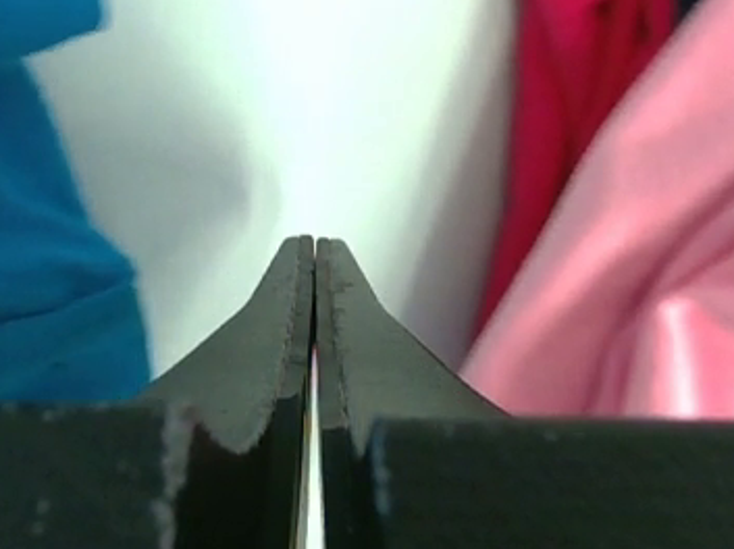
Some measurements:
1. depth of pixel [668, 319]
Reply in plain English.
Roughly 7.3 inches.
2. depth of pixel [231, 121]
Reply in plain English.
Roughly 6.1 inches.
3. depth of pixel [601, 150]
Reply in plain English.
Roughly 7.4 inches.
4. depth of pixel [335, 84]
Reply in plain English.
Roughly 6.8 inches.
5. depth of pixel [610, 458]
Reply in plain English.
Roughly 1.4 inches.
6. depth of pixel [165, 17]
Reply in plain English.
Roughly 5.6 inches.
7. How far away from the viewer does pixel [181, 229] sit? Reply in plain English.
Its depth is about 6.0 inches.
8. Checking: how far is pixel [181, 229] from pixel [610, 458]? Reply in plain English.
Looks like 4.9 inches.
